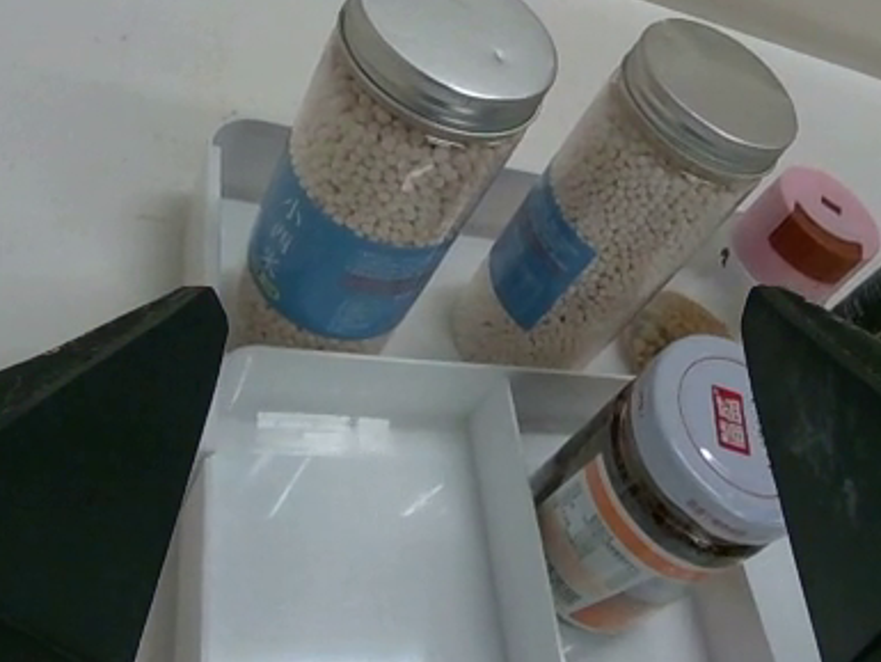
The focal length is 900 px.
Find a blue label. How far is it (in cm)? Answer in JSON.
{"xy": [536, 257], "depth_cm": 31.0}
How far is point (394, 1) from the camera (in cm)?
22.5
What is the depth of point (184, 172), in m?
0.356
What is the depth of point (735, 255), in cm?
34.7
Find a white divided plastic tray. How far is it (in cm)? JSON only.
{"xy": [364, 589], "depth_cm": 27.7}
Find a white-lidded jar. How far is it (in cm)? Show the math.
Location: (657, 498)
Opposite edges: (608, 406), (704, 578)
Apparent size = sqrt((704 - 608)**2 + (578 - 406)**2) = 197 px
Real size ~ 5.6 cm
Distance = focal length * real size / apparent size = 900 * 5.6 / 197 = 25.6 cm
